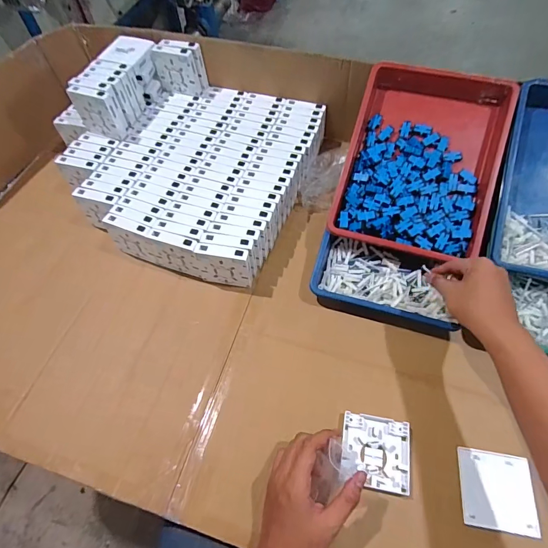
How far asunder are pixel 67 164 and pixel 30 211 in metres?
0.14

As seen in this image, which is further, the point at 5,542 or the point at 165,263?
the point at 5,542

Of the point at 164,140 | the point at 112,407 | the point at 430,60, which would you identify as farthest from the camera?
the point at 430,60

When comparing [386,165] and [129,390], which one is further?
[386,165]

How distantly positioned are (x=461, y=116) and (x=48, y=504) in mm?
1482

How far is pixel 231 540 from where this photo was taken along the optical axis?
0.45 m

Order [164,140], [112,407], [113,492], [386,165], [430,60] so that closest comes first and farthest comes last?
[113,492], [112,407], [386,165], [164,140], [430,60]

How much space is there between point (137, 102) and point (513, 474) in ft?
2.92

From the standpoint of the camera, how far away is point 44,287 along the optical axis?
26.05 inches

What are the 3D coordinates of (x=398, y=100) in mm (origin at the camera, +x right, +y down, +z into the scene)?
(230, -321, 683)

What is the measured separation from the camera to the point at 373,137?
65.8 centimetres

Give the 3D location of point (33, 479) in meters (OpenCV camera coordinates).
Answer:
(-0.743, 0.634, 1.140)

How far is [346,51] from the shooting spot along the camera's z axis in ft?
7.58

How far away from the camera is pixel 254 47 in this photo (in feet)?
2.43

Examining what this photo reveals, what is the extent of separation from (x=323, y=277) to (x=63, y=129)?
63.9 centimetres

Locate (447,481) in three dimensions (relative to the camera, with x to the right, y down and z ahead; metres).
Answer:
(0.220, 0.264, 0.470)

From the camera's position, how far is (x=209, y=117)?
2.483 ft

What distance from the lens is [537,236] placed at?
1.894 feet

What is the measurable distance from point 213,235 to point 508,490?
53.2 cm

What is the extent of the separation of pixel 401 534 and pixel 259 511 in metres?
0.17

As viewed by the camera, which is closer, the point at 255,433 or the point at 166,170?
the point at 255,433

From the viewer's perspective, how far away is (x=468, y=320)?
446 mm

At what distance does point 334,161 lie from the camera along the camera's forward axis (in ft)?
2.42
